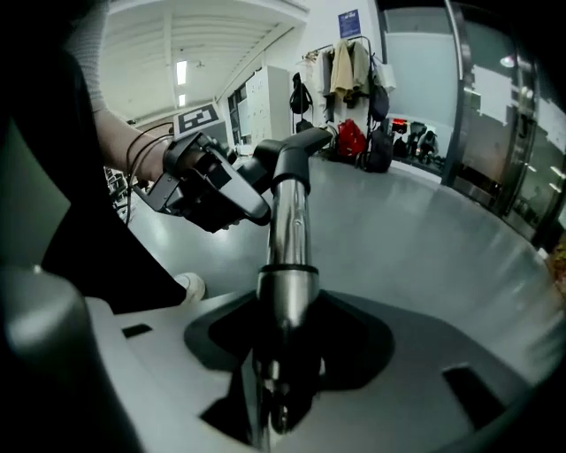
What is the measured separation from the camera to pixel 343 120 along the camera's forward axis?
4.850ft

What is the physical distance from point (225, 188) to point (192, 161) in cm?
6.1

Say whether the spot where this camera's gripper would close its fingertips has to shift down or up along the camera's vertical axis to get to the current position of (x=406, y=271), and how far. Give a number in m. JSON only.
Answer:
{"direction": "down", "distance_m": 0.091}

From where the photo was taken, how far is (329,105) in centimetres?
130.8

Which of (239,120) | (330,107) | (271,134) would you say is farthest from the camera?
(239,120)

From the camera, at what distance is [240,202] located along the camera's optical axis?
0.141 m

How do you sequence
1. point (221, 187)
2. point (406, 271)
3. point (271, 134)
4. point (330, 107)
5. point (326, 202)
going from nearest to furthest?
point (221, 187)
point (406, 271)
point (326, 202)
point (330, 107)
point (271, 134)

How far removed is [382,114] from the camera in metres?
0.879

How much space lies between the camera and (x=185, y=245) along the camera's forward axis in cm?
45.1

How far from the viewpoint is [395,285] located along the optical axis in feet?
0.944

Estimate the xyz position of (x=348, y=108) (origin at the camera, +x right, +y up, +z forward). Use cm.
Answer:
(80.7, 154.0, 134.6)

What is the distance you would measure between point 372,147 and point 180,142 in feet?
4.999

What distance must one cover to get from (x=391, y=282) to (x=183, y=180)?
50.0cm

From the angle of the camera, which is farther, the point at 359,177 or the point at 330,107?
the point at 330,107

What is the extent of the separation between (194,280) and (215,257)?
110 millimetres

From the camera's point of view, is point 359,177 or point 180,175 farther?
point 359,177

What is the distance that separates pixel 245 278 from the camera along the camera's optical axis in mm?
343

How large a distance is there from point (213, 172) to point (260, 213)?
0.075m

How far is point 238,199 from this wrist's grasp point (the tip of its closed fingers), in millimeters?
99

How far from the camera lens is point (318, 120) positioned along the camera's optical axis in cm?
170.3

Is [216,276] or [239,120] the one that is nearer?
[216,276]

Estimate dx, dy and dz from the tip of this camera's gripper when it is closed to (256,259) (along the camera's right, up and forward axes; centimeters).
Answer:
(-8.6, -5.5, 28.8)

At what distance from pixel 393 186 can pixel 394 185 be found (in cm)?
3.4

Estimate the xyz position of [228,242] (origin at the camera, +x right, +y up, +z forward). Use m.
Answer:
(-0.212, -0.067, 0.456)

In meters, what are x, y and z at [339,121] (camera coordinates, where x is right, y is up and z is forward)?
(0.724, 1.433, 1.521)

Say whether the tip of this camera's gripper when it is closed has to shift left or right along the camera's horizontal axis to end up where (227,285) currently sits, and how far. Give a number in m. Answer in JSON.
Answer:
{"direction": "left", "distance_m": 0.153}

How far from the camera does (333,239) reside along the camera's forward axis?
0.449 meters
